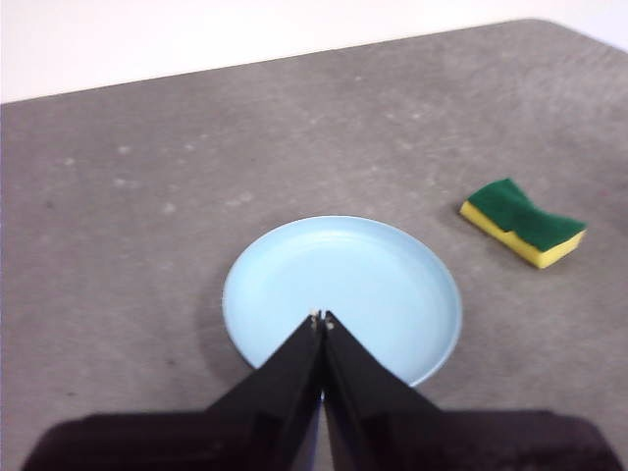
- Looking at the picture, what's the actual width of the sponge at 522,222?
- About 5.1cm, judging by the image.
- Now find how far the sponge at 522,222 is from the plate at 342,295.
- 20.0cm or so.
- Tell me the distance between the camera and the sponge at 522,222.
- 45.2cm, roughly.
